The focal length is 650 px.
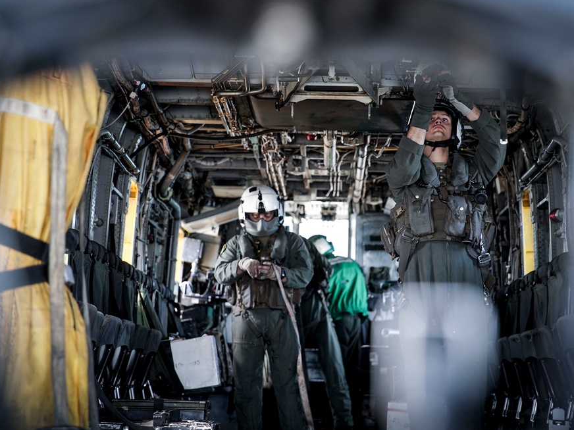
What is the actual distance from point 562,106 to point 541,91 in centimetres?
32

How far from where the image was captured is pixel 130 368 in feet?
20.3

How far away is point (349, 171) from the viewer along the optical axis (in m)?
9.81

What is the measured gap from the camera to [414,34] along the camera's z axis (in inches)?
76.0

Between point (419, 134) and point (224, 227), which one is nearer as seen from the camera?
point (419, 134)

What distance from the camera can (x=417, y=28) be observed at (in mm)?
1916

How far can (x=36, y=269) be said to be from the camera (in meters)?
2.04

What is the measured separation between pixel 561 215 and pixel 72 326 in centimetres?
471

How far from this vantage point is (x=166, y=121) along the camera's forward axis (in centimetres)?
717

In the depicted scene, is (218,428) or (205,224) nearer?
(218,428)

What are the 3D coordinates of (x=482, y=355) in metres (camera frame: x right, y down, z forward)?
(1.22, 0.88, 4.08)

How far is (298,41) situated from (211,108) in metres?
5.26

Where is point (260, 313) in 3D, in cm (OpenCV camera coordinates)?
(-24, 93, 612)

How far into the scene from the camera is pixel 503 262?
26.9ft

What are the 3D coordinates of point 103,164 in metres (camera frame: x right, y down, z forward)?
(-1.87, -0.51, 6.61)

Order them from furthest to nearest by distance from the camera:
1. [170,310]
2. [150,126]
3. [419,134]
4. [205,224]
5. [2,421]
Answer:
[205,224]
[170,310]
[150,126]
[419,134]
[2,421]

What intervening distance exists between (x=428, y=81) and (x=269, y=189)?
3244 millimetres

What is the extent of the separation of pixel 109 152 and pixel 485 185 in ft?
12.1

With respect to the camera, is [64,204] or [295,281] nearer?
[64,204]

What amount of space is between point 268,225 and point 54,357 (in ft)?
15.1

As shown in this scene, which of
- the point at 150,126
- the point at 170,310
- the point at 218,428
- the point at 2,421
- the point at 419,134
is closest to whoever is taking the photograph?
the point at 2,421

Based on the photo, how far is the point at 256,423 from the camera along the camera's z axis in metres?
5.83

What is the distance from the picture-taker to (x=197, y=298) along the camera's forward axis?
9909mm
